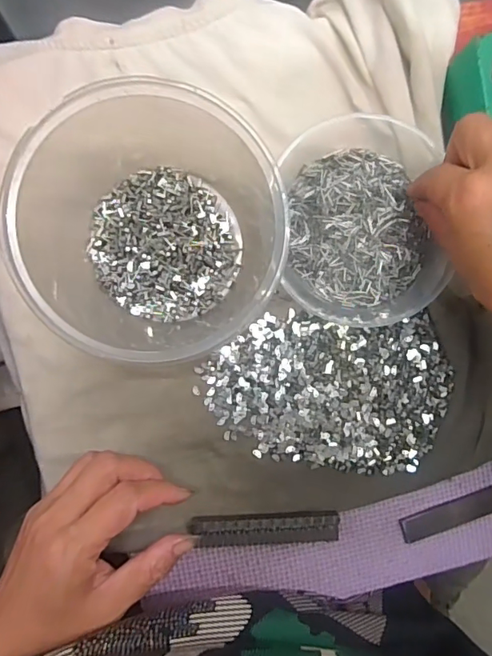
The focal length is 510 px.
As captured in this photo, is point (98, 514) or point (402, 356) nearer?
point (98, 514)

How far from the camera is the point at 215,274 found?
345 mm

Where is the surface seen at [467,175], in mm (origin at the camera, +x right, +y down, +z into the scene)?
(105, -72, 239)

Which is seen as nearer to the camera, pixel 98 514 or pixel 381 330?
pixel 98 514

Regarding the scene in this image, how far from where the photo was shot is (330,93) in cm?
35.7

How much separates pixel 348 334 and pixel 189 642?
8.25 inches

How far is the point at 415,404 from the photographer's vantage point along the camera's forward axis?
0.34 meters

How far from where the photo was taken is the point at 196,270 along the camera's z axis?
0.34 metres

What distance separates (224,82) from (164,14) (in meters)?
0.06

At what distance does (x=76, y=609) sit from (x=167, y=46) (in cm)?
34.7

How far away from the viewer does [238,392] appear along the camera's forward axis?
338 millimetres

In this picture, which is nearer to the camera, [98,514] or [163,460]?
[98,514]

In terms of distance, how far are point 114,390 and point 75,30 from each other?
9.29 inches

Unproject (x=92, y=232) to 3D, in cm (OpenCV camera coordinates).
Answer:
(-9.9, -6.1, 34.1)

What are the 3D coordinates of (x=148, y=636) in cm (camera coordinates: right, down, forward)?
(-5.3, 16.8, 26.9)

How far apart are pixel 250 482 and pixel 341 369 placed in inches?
3.87

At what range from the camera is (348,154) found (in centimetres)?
32.4

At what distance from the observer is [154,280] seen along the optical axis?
1.113 ft

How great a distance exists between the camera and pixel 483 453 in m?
0.34

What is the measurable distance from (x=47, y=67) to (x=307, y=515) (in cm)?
33.7

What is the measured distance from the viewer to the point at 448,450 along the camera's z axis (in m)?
0.34
